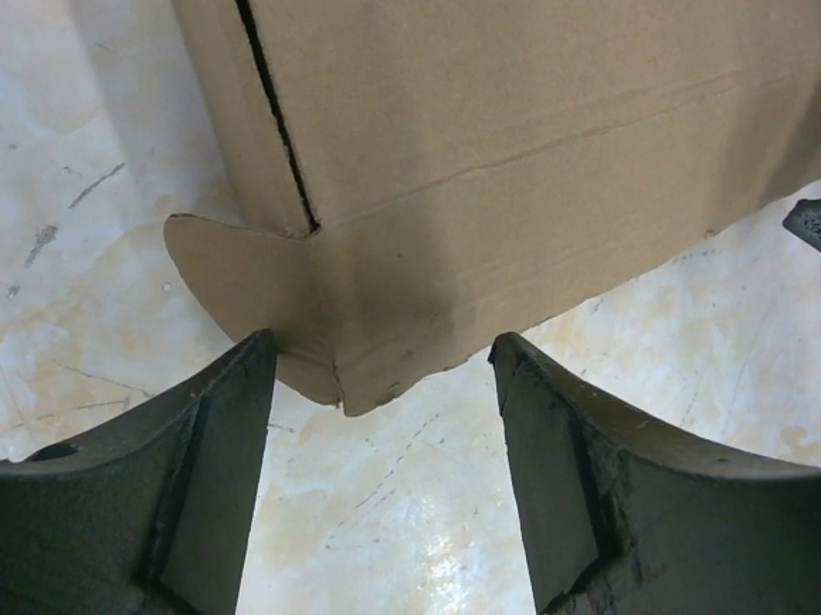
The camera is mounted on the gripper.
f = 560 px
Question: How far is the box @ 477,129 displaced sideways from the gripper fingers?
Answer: 0.022 m right

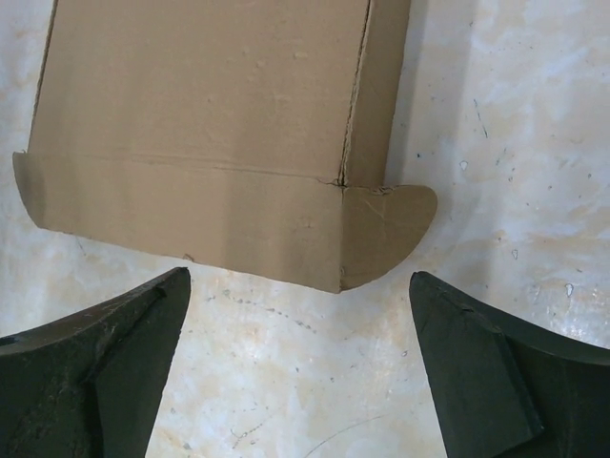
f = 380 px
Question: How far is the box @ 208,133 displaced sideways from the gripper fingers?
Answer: 0.051 m left

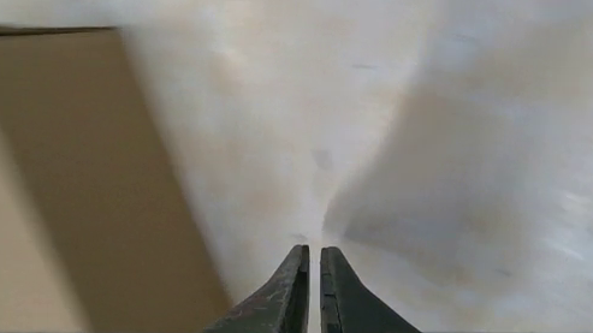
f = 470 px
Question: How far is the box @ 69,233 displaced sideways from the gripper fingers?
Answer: 0.068 m left

